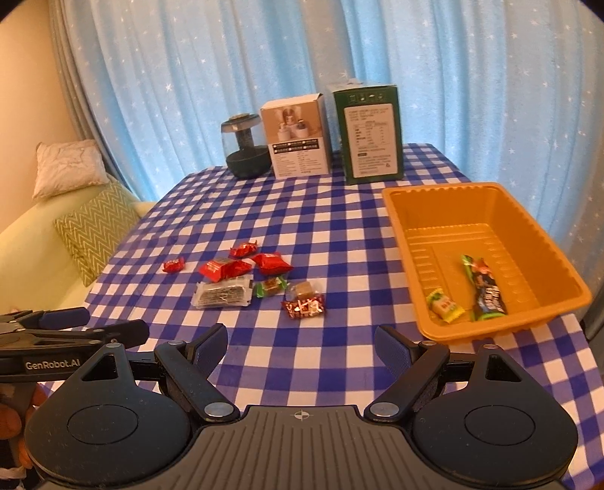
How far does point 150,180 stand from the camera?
132.2cm

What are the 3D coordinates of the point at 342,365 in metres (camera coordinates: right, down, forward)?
(0.043, 0.108, 0.278)

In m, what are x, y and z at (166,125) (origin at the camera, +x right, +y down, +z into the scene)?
(-0.575, -0.583, 1.017)

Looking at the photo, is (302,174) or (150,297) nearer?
(150,297)

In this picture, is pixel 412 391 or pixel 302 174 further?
pixel 302 174

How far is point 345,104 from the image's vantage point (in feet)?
1.54

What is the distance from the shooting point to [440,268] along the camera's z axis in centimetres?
35.1

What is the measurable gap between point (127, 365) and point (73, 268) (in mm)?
1455

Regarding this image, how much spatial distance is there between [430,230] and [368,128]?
237 millimetres

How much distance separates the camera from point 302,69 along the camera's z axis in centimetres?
78.8

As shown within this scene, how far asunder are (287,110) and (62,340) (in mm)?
598

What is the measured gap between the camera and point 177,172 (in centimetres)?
122.3

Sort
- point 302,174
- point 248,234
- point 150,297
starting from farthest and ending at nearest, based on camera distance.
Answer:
point 302,174 → point 248,234 → point 150,297

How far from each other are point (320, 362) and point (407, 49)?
787mm

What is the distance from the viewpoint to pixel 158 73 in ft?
2.80

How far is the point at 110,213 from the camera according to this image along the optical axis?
1124 mm

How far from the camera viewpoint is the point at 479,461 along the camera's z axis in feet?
0.12

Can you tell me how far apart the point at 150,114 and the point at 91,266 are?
0.76 m

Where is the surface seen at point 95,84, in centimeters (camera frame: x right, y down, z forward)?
(-104.9, -90.4, 93.9)

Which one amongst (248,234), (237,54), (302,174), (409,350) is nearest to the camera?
(409,350)

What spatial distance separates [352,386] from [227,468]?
0.793 ft

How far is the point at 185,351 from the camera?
0.09m

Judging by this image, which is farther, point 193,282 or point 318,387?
point 193,282
